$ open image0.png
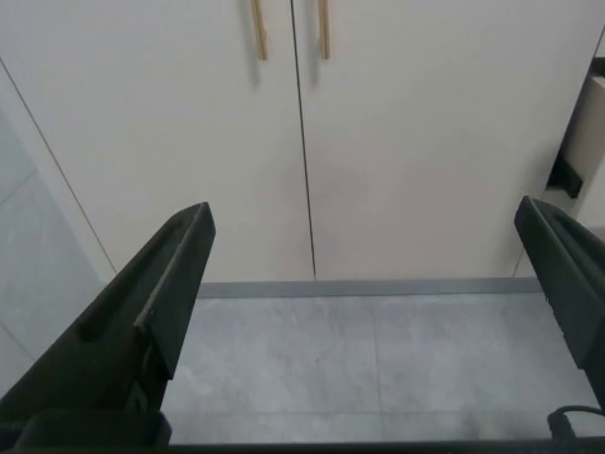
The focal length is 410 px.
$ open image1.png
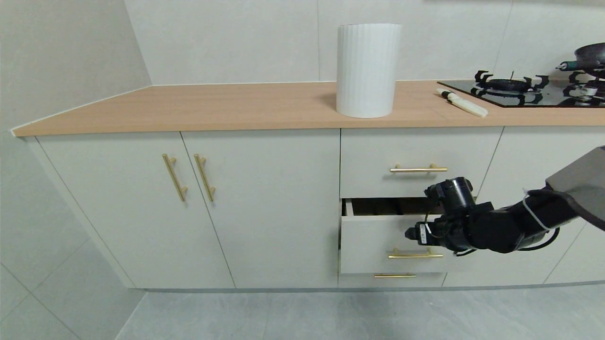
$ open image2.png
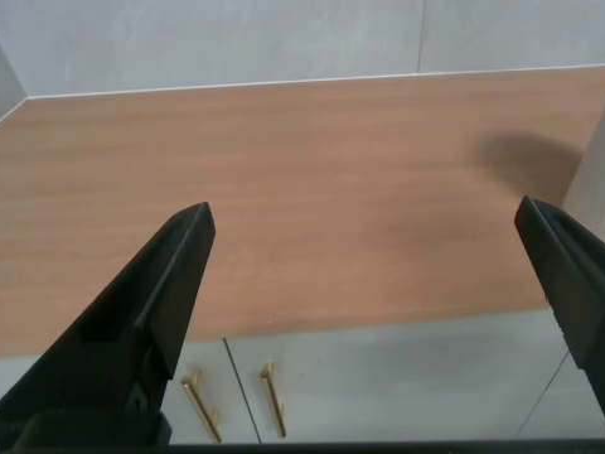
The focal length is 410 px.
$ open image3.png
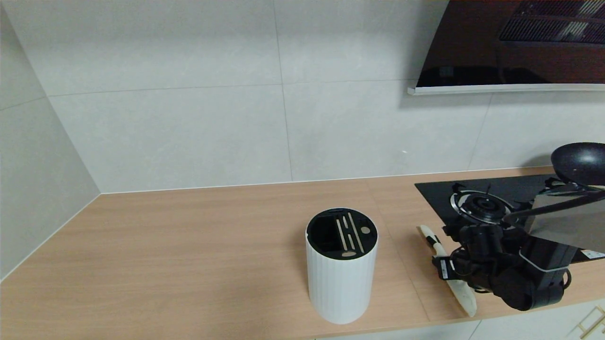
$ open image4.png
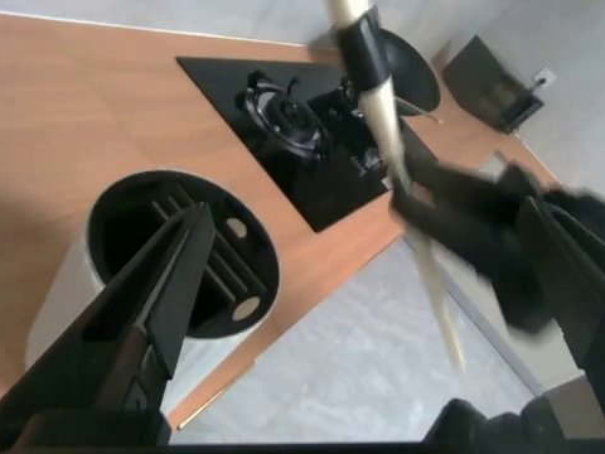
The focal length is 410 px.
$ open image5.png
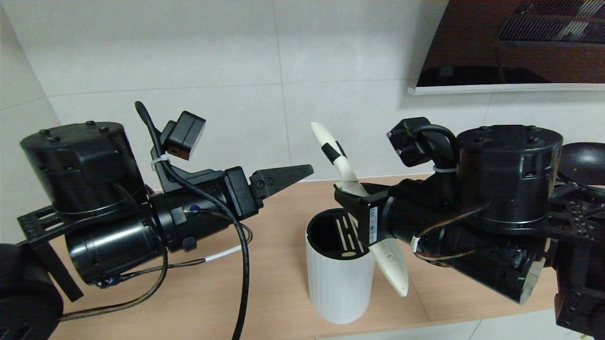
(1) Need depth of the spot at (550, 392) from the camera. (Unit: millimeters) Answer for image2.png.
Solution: Maybe 558 mm.
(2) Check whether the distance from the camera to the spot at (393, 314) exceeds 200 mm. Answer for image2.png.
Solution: yes
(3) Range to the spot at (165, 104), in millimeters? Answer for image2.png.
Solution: Around 783 mm.
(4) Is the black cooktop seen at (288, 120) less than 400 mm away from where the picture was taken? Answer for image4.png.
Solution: no
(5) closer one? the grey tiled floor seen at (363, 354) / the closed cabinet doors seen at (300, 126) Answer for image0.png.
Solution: the closed cabinet doors
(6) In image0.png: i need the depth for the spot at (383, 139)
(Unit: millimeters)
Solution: Somewhere near 638 mm.
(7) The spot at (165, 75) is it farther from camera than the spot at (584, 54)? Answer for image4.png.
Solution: no
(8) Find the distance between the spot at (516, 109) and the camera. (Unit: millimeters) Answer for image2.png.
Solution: Estimated at 700 mm.
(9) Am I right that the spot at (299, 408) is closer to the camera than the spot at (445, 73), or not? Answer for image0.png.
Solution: no
